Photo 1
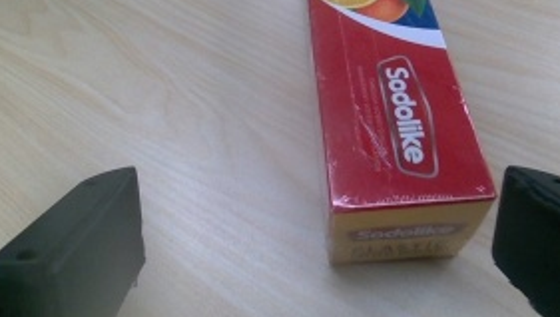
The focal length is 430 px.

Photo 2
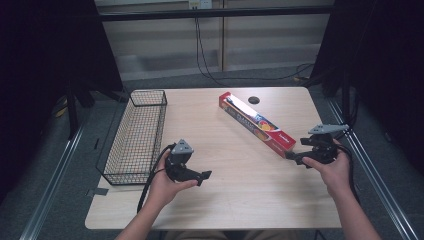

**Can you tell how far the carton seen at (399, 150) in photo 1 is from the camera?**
The carton seen at (399, 150) in photo 1 sits about 14.3 centimetres away.

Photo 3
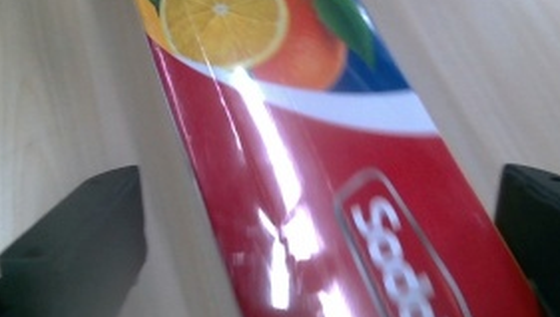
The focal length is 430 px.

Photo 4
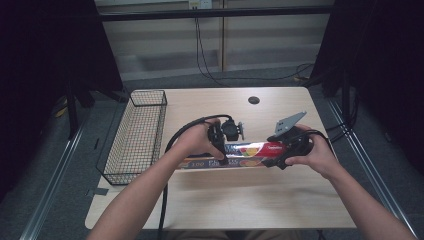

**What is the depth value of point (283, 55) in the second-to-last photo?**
I'd say 9.3 centimetres.

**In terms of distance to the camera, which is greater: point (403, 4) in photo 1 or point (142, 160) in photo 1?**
Probably point (142, 160) in photo 1.

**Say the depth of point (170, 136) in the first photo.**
22.1 centimetres from the camera.

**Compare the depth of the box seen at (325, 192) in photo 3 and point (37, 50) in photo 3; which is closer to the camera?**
Pretty sure it's the box seen at (325, 192) in photo 3.

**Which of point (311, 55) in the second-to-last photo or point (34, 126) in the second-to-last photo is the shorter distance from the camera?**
The closer one is point (311, 55) in the second-to-last photo.

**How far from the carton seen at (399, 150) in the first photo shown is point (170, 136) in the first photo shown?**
roughly 12.3 centimetres

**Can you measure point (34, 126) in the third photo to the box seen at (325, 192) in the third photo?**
Approximately 20.3 centimetres.

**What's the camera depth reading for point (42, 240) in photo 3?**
The camera is 6.9 centimetres from point (42, 240) in photo 3.

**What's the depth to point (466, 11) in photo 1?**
Depth: 24.5 centimetres.

